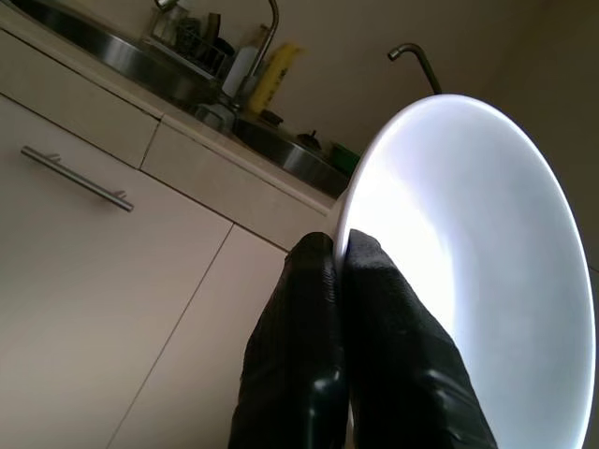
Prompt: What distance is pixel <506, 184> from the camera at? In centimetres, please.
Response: It's about 15.6 centimetres away.

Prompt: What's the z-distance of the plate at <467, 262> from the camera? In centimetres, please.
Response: 17.0 centimetres, roughly.

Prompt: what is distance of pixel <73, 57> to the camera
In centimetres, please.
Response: Depth: 46.3 centimetres.

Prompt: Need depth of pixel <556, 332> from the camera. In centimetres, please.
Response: It's 15.6 centimetres away.

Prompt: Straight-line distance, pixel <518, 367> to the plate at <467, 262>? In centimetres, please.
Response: Best guess: 4.7 centimetres.

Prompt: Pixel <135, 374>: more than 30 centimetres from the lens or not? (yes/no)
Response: yes

